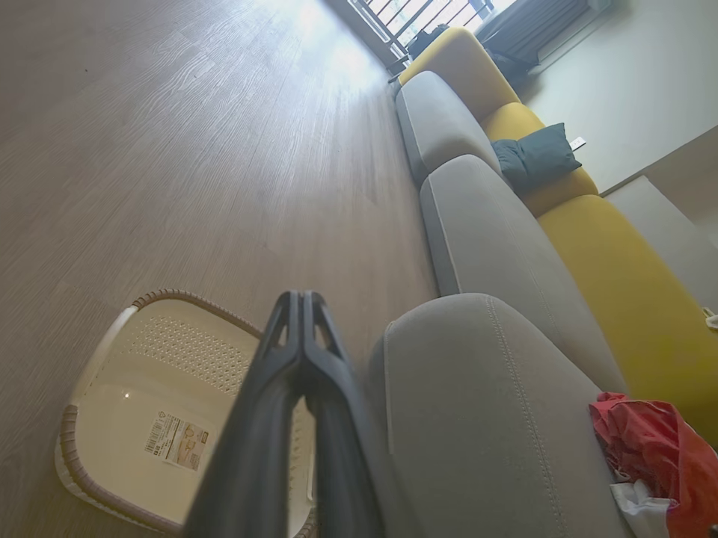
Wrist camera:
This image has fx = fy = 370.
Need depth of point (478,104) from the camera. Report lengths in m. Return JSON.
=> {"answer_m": 2.637}
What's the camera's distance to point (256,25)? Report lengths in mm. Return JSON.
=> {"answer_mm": 1507}
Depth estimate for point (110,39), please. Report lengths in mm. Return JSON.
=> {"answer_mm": 773}
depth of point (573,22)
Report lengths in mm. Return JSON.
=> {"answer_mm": 3089}
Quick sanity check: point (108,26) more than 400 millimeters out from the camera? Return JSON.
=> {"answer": true}
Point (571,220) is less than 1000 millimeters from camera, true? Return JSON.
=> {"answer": false}
